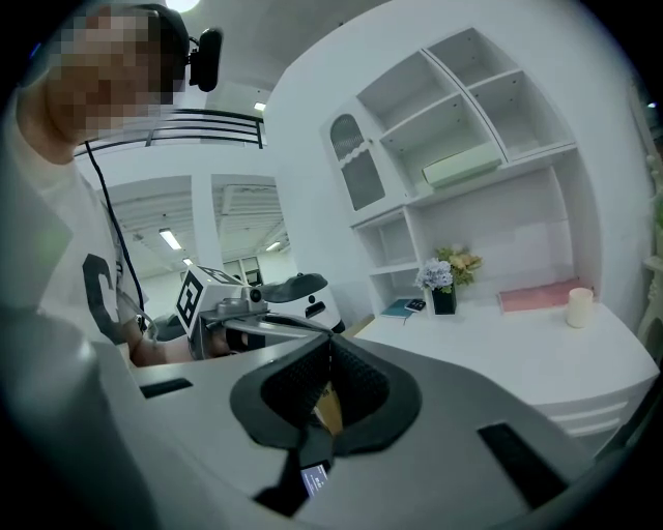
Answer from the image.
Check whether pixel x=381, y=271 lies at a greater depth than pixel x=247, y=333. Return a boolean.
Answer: true
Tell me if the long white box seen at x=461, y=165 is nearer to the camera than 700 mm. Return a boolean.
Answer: true
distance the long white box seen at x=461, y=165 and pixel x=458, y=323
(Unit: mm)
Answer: ~550 mm
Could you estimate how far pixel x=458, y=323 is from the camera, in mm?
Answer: ~484 mm
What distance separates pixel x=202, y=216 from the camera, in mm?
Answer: ~1228 mm
